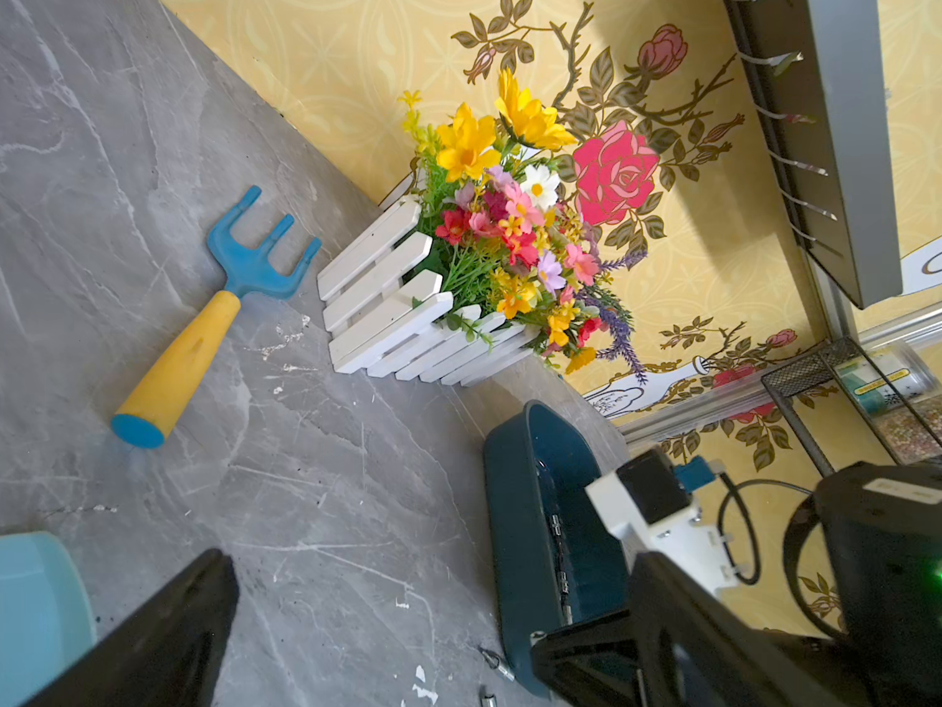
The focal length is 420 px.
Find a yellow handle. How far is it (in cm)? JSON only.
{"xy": [146, 417], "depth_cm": 19.9}
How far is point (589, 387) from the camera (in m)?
0.83
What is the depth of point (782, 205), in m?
0.55
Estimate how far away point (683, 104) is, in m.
0.47
